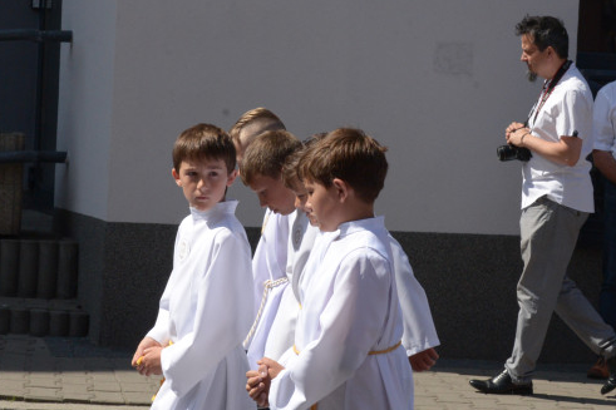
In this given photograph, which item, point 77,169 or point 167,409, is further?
point 77,169

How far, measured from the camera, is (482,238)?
10.5 metres

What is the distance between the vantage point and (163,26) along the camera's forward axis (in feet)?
33.7

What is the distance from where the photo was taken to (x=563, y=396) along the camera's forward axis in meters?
9.48

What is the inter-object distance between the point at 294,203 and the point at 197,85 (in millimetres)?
4724

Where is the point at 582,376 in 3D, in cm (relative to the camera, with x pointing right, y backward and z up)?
(190, -1036, -119)

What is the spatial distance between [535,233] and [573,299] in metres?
0.47

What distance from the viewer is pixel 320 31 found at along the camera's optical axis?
34.1ft

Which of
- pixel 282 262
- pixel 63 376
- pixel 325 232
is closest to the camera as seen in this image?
pixel 325 232

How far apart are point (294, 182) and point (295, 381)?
92 cm

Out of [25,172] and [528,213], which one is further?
[25,172]

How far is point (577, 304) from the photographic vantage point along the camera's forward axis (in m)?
9.36

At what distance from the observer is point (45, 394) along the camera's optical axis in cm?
863

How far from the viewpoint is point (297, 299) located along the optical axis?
4.75 metres

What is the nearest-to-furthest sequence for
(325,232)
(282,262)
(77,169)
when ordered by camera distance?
(325,232), (282,262), (77,169)

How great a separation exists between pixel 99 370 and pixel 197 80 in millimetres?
2155

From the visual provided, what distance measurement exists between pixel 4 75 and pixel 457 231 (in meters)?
4.82

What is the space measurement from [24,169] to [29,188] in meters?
1.07

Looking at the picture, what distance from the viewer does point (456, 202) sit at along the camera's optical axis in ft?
34.5

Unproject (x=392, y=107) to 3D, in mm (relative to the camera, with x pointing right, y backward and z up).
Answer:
(586, -10455, 683)

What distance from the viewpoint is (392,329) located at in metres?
4.46

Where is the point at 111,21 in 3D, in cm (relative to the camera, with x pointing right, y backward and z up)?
(-137, -1038, 127)

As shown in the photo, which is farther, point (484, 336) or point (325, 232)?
point (484, 336)
